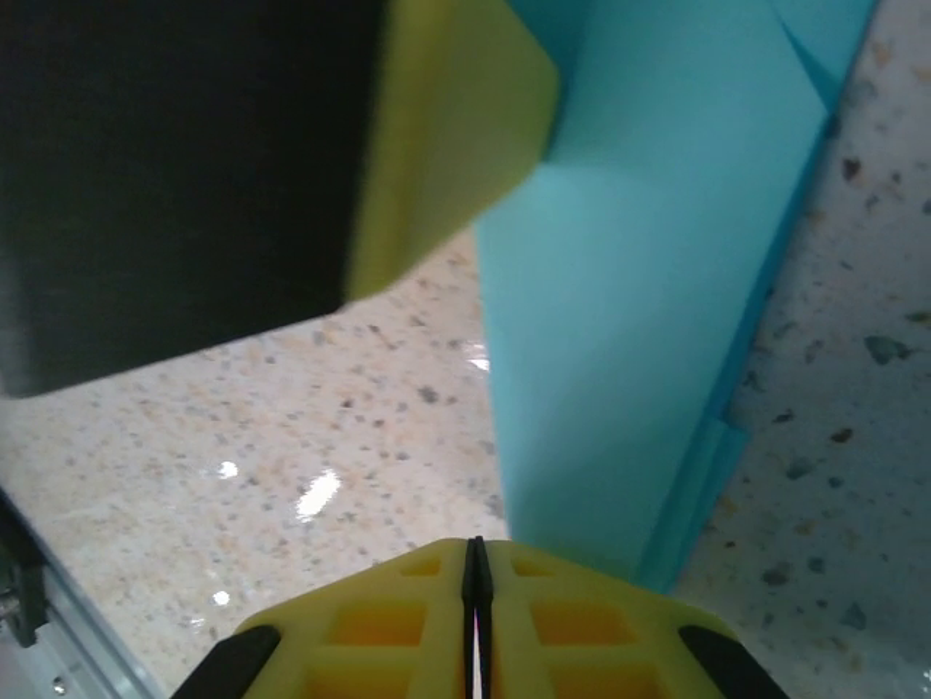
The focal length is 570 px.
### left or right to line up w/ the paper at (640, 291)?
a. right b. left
a. right

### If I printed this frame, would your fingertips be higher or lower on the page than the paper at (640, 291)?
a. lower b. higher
a. lower

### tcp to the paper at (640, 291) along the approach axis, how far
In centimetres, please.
0.8 cm

